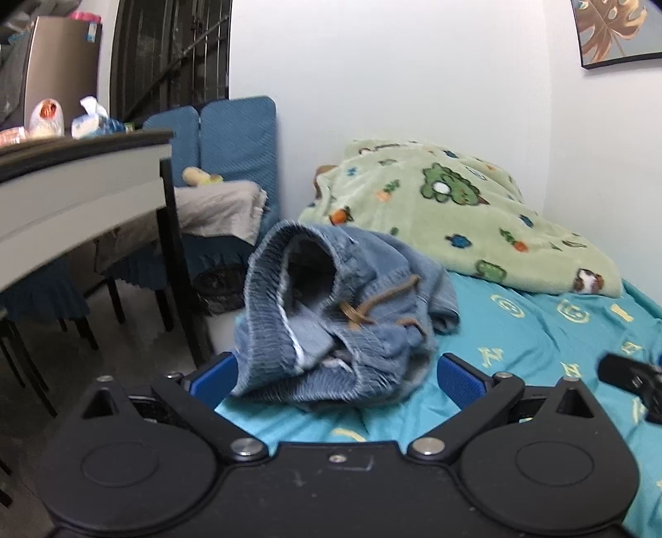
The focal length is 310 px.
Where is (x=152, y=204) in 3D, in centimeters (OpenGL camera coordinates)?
(-43.5, 18.5, -60.6)

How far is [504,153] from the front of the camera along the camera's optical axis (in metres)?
1.116

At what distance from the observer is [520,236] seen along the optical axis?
674 millimetres

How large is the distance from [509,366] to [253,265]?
0.361 metres

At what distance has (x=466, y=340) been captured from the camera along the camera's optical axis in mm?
439

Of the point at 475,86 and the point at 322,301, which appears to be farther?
the point at 475,86

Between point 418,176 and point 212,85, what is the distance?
1124 mm

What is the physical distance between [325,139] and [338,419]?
45.38 inches

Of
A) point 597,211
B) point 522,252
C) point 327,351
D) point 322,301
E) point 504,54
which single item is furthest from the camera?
point 504,54

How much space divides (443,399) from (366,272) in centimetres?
18.0

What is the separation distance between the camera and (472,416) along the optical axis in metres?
0.070

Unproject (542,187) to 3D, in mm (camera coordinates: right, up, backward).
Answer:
(946, 449, -1149)

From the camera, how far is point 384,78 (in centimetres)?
105.0

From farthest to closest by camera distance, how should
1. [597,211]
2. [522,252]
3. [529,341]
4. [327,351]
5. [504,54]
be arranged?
1. [504,54]
2. [597,211]
3. [522,252]
4. [529,341]
5. [327,351]

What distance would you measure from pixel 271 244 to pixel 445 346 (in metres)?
0.286

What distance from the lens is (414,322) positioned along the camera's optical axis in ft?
1.120

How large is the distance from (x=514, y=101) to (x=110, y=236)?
5.543 feet

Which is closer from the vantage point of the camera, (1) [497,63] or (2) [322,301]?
(2) [322,301]

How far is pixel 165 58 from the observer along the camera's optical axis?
110.0 cm

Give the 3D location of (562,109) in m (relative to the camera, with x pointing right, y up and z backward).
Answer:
(0.964, 0.755, -0.901)

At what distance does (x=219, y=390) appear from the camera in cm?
11.4

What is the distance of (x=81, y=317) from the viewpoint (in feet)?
2.806
